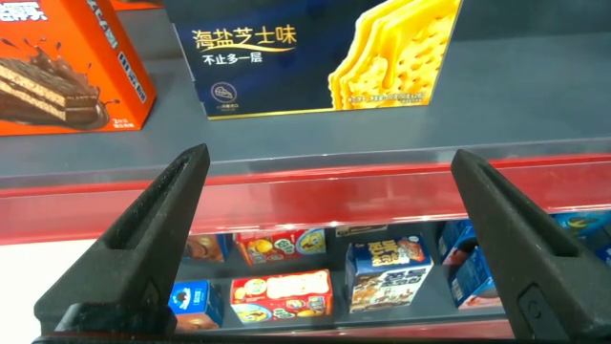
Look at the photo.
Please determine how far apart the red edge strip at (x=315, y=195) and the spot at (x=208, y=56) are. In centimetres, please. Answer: That's roughly 13.4 cm.
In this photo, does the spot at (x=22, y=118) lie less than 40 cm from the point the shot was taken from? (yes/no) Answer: Yes
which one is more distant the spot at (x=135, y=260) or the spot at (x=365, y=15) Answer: I think the spot at (x=365, y=15).
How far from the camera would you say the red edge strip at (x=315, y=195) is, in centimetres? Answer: Around 23.1 cm.
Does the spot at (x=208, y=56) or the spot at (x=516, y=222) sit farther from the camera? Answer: The spot at (x=208, y=56) is the farther one.
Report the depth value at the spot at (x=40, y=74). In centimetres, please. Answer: Maybe 23.1 cm.
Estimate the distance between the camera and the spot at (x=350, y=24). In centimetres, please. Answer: I'd estimate 22.2 cm.
